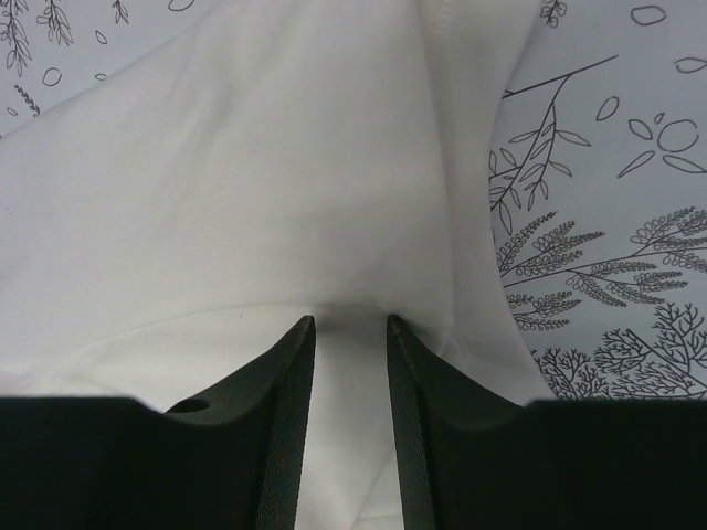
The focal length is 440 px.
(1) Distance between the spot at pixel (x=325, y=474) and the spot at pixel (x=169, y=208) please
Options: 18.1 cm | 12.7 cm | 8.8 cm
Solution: 12.7 cm
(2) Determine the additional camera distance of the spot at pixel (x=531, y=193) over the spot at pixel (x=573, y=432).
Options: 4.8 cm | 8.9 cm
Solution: 8.9 cm
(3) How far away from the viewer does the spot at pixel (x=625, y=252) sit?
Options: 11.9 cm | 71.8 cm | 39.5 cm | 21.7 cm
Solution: 11.9 cm
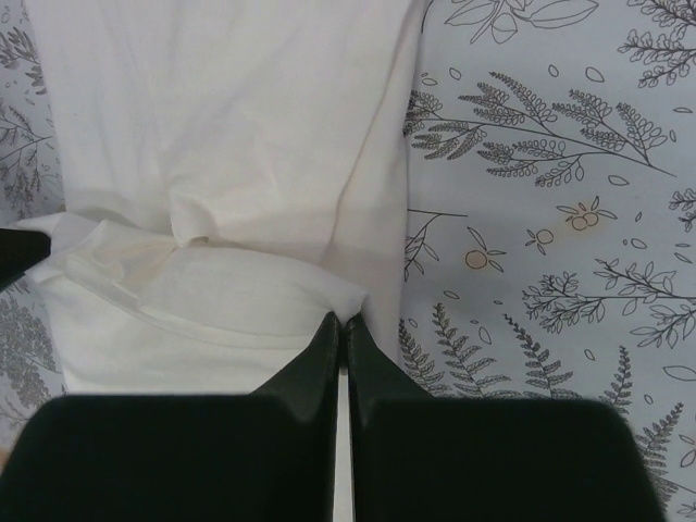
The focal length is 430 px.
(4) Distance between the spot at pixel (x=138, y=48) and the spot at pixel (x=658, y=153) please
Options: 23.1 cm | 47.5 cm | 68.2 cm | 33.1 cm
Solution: 23.1 cm
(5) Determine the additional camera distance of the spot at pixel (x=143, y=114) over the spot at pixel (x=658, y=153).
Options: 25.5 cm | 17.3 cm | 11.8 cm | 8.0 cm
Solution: 8.0 cm
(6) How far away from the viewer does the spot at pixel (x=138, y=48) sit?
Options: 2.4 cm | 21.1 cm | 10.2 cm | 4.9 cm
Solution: 21.1 cm
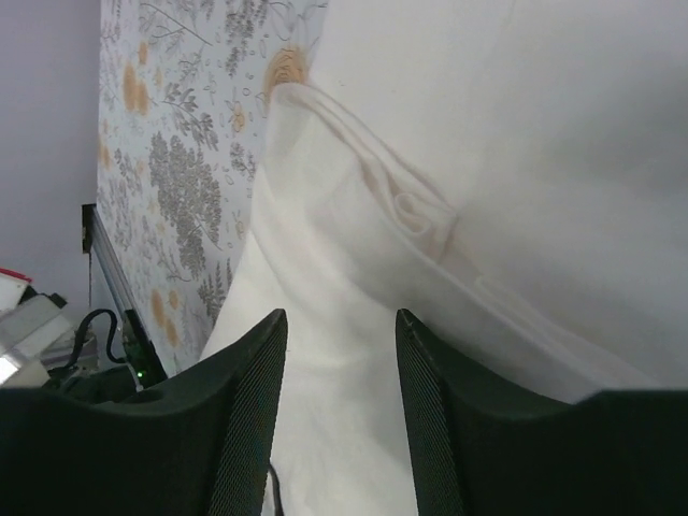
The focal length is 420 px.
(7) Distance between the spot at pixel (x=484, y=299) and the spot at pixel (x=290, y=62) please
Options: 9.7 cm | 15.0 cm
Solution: 15.0 cm
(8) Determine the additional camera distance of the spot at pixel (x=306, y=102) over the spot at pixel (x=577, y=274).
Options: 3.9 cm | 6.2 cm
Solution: 6.2 cm
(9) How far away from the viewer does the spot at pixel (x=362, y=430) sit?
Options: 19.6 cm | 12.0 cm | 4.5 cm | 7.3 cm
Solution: 19.6 cm
